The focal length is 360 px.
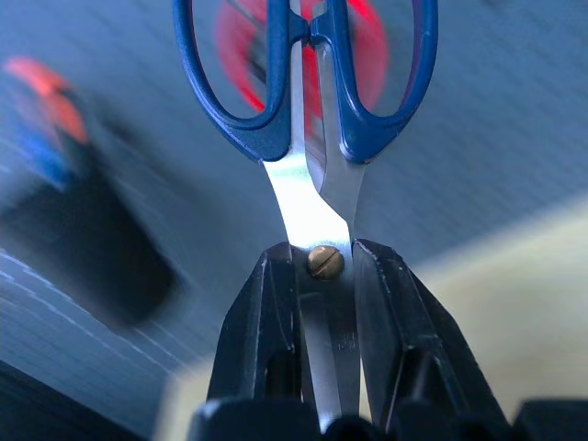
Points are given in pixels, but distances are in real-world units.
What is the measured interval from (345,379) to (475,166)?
252 millimetres

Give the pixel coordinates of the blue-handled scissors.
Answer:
[308, 101]

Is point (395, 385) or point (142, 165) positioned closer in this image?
point (395, 385)

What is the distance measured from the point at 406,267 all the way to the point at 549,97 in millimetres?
261

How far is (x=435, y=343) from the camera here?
0.215 ft

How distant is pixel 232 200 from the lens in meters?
0.304

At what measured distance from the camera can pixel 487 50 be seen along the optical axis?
9.46 inches

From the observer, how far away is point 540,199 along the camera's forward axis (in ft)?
1.026

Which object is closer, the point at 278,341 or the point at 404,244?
the point at 278,341

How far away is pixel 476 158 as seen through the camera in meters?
0.289

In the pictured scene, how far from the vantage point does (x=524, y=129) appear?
0.903 feet

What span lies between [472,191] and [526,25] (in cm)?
12.6

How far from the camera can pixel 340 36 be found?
4.00 inches

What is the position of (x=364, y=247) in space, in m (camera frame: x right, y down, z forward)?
(0.017, 0.006, 0.090)

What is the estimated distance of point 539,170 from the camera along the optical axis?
0.975ft

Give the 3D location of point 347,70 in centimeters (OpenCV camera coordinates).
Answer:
(1.5, -4.2, 10.0)

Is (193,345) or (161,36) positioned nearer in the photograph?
(161,36)

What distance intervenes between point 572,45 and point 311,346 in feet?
0.911
